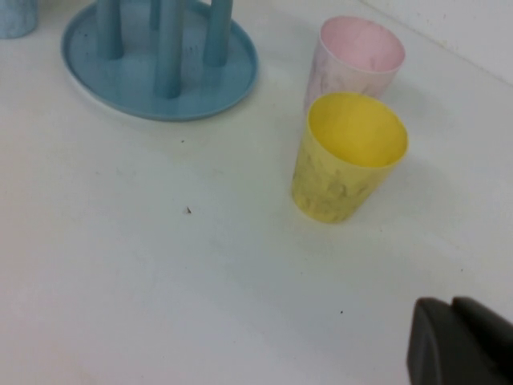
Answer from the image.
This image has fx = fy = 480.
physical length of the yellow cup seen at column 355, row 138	10.2 centimeters.
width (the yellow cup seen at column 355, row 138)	7.0 centimeters.
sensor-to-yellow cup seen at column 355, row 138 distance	39.7 centimeters.
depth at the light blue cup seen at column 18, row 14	44.6 centimeters.
